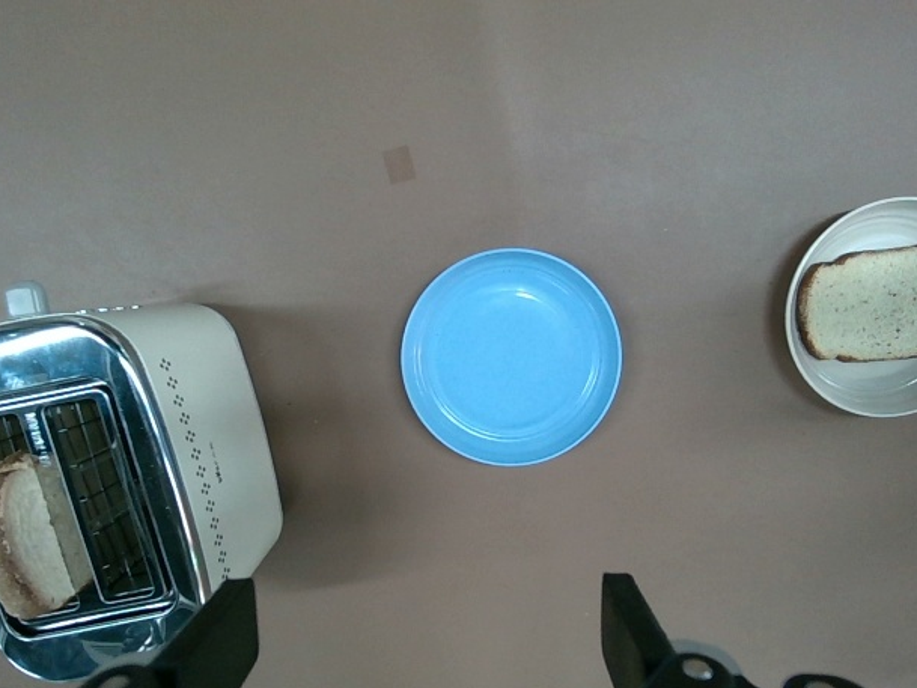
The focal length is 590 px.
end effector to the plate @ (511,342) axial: 38 cm
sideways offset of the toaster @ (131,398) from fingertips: 21 cm left
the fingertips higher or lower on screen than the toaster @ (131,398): lower
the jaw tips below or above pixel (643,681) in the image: above
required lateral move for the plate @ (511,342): right
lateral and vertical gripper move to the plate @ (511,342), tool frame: 5 cm right, then 5 cm up
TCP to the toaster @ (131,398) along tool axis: 21 cm
